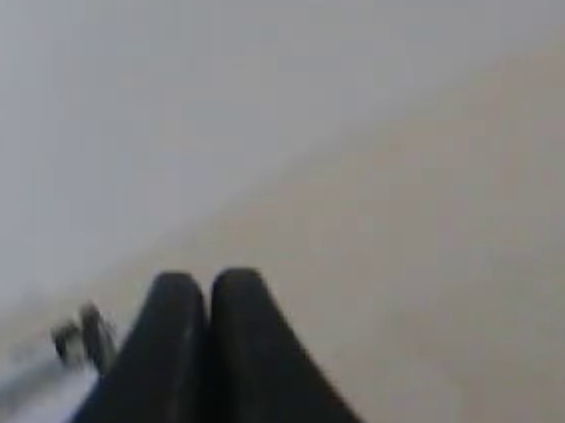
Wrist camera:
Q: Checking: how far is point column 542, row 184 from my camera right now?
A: Around 0.571 metres.
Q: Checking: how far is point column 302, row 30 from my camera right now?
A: Around 0.681 metres.
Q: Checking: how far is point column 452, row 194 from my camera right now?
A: Around 0.605 metres.
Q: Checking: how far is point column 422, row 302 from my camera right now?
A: Around 0.523 metres.
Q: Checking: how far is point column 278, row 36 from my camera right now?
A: Around 0.678 metres.
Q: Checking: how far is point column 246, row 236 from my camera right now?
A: Around 0.676 metres.
